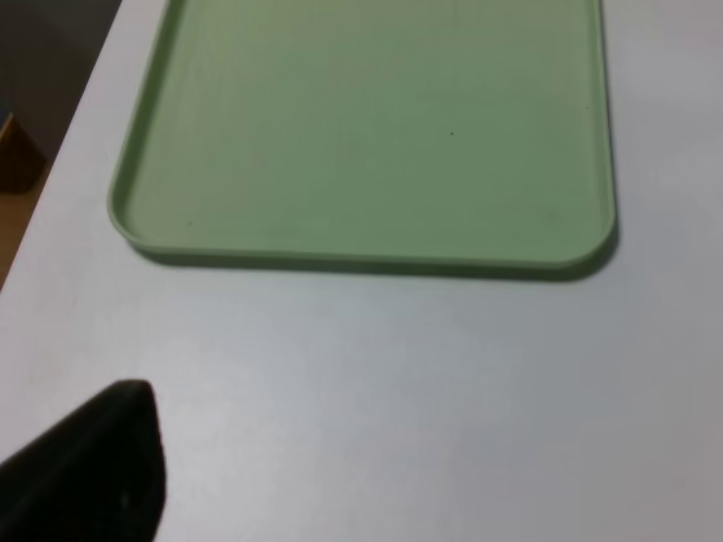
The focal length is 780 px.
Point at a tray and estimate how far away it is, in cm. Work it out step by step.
Pixel: (375, 95)
Edge pixels: (139, 98), (605, 98)
Span in pixels = 605 − 139 = 466 px
True span ≈ 26.0 cm
Depth = focal length × true span / span in pixels = 780 × 26.0 / 466 = 43.5 cm
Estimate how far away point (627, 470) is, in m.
0.339
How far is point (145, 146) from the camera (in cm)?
42.9
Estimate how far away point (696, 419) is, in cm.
35.0
